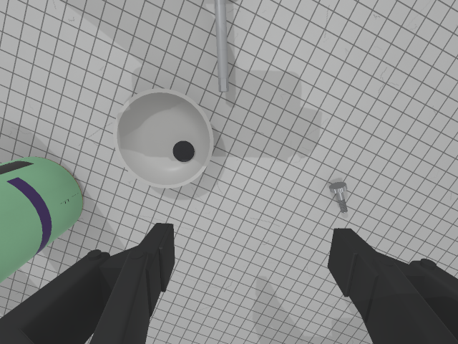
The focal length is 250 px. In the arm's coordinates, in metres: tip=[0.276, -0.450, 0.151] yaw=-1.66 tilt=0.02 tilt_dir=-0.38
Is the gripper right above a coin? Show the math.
Coin: pixel (183, 151)
Spot straight below the gripper: (241, 179)
Gap right in the image ≈ -0.050 m
Gap up in the image ≈ 0.026 m
Image right, in the arm's axes = (cos(yaw), sin(yaw)) = (cos(-1.66), sin(-1.66)) = (-0.089, -0.996)
Image up, in the arm's axes = (-sin(yaw), cos(yaw)) = (0.996, -0.089)
Move = gap right * image right + gap up * image up = -0.050 * (-0.089, -0.996) + 0.026 * (0.996, -0.089) = (0.030, 0.047) m
Goal = tip + move = (0.276, -0.450) + (0.030, 0.047) = (0.306, -0.403) m
Distance to move = sqrt(0.030^2 + 0.047^2) = 0.056 m
Lined up (within 0.02 m)? 0.056 >= 0.02, so no
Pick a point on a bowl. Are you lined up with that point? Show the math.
Bowl: pixel (158, 135)
Spot straight below the gripper: (241, 179)
Gap right in the image ≈ -0.072 m
Gap up in the image ≈ 0.038 m
Image right, in the arm's axes = (cos(yaw), sin(yaw)) = (cos(-1.66), sin(-1.66)) = (-0.089, -0.996)
Image up, in the arm's axes = (-sin(yaw), cos(yaw)) = (0.996, -0.089)
Move = gap right * image right + gap up * image up = -0.072 * (-0.089, -0.996) + 0.038 * (0.996, -0.089) = (0.044, 0.068) m
Goal = tip + move = (0.276, -0.450) + (0.044, 0.068) = (0.320, -0.382) m
Distance to move = sqrt(0.044^2 + 0.068^2) = 0.081 m
Lined up (within 0.02 m)? 0.081 >= 0.02, so no
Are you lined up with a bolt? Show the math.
Bolt: pixel (340, 197)
Spot straight below the gripper: (241, 179)
Gap right in the image ≈ 0.087 m
Gap up in the image ≈ -0.011 m
Image right, in the arm's axes = (cos(yaw), sin(yaw)) = (cos(-1.66), sin(-1.66)) = (-0.089, -0.996)
Image up, in the arm's axes = (-sin(yaw), cos(yaw)) = (0.996, -0.089)
Move = gap right * image right + gap up * image up = 0.087 * (-0.089, -0.996) + (-0.011) * (0.996, -0.089) = (-0.019, -0.086) m
Goal = tip + move = (0.276, -0.450) + (-0.019, -0.086) = (0.257, -0.536) m
Distance to move = sqrt((-0.019)^2 + (-0.086)^2) = 0.088 m
Lined up (within 0.02 m)? 0.088 >= 0.02, so no
